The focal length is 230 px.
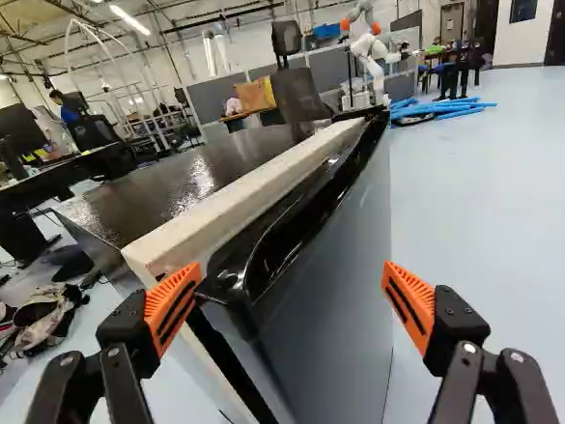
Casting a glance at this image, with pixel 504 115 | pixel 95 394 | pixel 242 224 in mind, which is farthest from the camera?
pixel 504 115

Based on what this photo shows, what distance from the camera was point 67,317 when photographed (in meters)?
1.324

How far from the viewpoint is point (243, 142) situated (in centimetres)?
46.6

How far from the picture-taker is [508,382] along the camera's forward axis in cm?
8.8

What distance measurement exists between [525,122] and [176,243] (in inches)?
143.10

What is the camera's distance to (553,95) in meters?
2.954

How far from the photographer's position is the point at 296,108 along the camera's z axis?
1524mm

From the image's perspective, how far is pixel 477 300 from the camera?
86.3 centimetres

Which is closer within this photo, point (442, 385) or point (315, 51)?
point (442, 385)

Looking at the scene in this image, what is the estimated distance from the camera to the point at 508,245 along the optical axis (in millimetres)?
1054

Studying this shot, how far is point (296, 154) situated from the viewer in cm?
30.4

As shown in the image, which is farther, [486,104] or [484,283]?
[486,104]

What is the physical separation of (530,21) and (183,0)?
892.1 cm

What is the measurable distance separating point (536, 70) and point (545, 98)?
3.239 meters

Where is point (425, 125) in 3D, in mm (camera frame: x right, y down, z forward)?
(1968, -1197, 3097)

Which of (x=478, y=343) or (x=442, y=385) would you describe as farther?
(x=478, y=343)

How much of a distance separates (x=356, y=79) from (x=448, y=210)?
2.378 metres

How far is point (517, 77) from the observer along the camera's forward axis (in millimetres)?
4478

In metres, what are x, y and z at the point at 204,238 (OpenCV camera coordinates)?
(-0.063, 0.021, 0.189)

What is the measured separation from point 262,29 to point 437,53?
501.0 centimetres

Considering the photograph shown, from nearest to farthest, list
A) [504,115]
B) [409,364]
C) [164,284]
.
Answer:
[164,284], [409,364], [504,115]

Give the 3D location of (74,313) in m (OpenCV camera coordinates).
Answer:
(-1.256, 0.615, 1.411)

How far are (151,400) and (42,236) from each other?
105.29 inches
